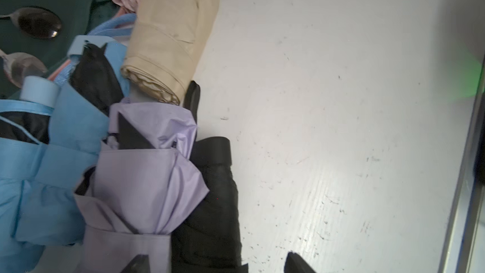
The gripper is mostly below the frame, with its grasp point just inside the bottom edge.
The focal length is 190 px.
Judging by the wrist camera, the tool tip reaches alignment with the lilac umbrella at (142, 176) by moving up.
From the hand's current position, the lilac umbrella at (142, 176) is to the left.
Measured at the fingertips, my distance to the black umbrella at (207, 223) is 2 in.
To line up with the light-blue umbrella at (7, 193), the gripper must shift left.
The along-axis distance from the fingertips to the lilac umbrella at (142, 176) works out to 2 in.
